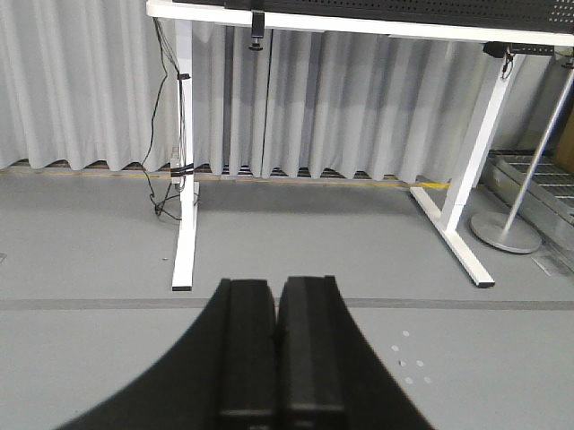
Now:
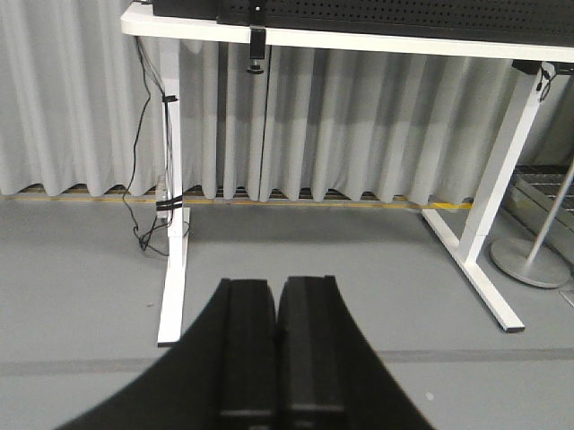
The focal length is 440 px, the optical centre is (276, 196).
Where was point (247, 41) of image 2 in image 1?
[250, 23]
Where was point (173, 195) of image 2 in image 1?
[186, 163]
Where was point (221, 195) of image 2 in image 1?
[226, 173]
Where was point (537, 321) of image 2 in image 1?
[507, 279]
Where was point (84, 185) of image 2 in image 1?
[104, 162]
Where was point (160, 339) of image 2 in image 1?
[174, 284]
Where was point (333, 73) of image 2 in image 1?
[328, 60]
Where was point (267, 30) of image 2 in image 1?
[266, 13]
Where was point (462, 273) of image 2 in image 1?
[442, 239]
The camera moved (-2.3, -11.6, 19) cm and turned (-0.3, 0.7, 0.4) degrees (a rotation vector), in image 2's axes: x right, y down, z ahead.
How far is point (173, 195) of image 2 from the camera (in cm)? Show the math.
Match in image 1: (186, 163)
Lens distortion: small
Without the rotation = (186, 163) rotated by (0.3, -0.7, -0.4) degrees = (180, 161)
Shift in y = 161 − 195 = -34 px
Pixels from centre = 161 − 196 = -35 px
Depth = (focal length × move down − pixels from centre × move ahead) / shift = (440 × (-11.6) − (-35) × 19) / (-34) = (-5104 − (-665)) / (-34) = -4439 / (-34) = 130.6 cm
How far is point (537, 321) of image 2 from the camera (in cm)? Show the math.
Match in image 1: (507, 279)
Lens distortion: small
Without the rotation = (507, 279) rotated by (0.3, -0.7, -0.4) degrees = (501, 275)
Shift in y = 275 − 321 = -46 px
Pixels from centre = 275 − 196 = 79 px
Depth = (focal length × move down − pixels from centre × move ahead) / shift = (440 × (-11.6) − 79 × 19) / (-46) = (-5104 − 1501) / (-46) = -6605 / (-46) = 143.6 cm
